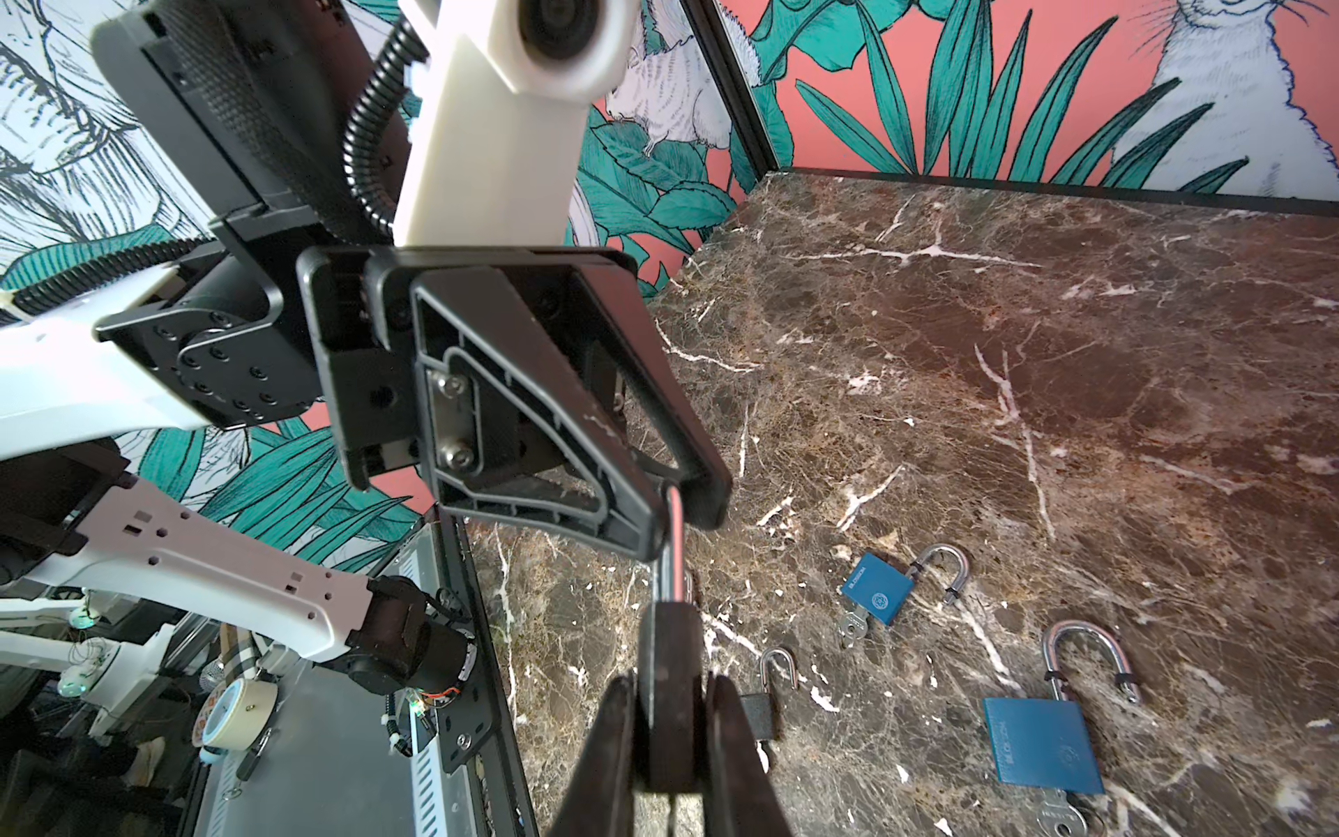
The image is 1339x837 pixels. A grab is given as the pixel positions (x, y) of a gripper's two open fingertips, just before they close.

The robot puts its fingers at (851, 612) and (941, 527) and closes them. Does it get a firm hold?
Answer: Yes

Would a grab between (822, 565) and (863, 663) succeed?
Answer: No

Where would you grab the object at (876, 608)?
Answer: [[849, 557], [959, 628]]

